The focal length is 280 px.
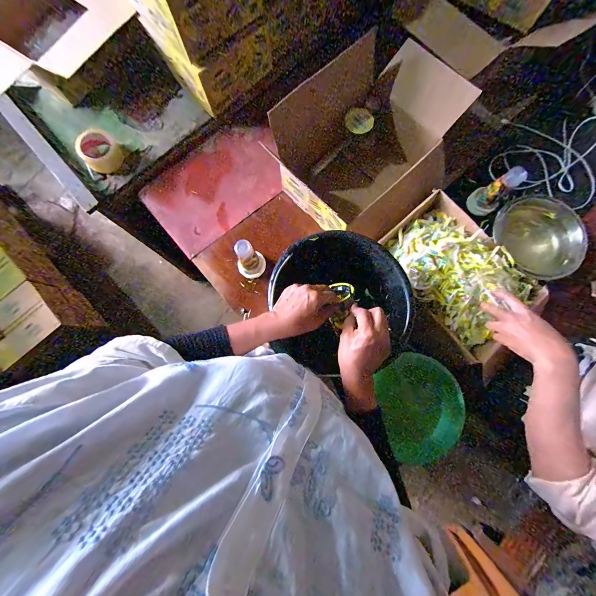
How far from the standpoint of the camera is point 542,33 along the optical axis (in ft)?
2.393

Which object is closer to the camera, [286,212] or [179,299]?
[286,212]

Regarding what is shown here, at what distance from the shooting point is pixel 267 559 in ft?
0.560

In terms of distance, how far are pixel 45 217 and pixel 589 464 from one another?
6.924 feet

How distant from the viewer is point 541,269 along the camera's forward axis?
2.420 ft

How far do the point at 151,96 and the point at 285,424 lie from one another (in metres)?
0.972

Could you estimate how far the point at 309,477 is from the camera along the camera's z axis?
0.748 feet

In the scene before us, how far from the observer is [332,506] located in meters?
0.220

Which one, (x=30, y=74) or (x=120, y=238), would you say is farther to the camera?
(x=120, y=238)

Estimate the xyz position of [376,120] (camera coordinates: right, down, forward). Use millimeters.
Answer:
(200, -454, 707)

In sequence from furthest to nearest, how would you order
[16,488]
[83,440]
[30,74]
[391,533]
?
[30,74]
[391,533]
[83,440]
[16,488]

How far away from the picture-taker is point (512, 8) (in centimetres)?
68.2

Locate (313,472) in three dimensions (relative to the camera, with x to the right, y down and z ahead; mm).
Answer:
(13, 147, 233)

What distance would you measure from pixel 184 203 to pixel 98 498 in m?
0.774

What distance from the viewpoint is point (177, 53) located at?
66.7 cm

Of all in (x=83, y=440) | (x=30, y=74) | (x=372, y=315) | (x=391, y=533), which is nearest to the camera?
(x=83, y=440)

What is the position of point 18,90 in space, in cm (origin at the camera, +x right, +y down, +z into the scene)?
(-72.4, -53.7, 71.7)

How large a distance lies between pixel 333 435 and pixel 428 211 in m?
0.610

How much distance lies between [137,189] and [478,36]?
1021 millimetres

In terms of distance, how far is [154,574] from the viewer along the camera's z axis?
0.142 meters

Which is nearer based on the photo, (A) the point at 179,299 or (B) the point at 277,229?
(B) the point at 277,229

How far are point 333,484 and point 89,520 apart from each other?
170 millimetres

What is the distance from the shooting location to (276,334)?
1.409 ft
